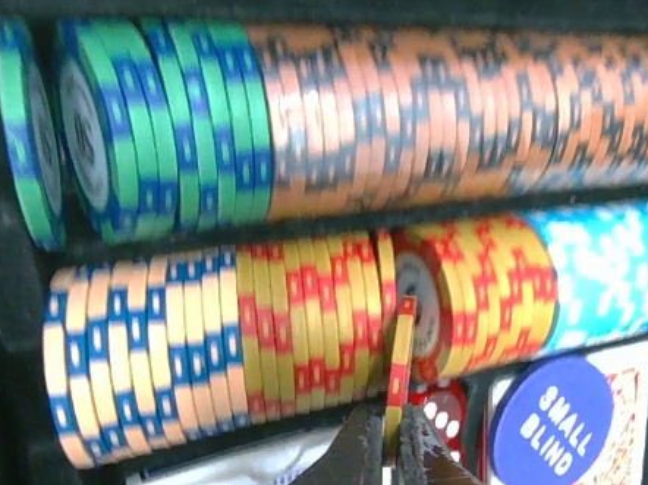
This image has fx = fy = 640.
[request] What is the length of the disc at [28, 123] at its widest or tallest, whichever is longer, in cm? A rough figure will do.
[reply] Somewhere around 4 cm.
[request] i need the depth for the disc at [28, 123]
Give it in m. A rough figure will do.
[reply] Roughly 0.10 m from the viewpoint.
